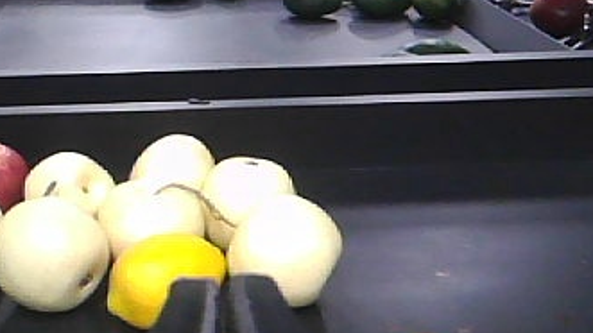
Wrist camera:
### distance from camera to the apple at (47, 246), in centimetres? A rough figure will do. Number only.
62

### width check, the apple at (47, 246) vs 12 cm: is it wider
no

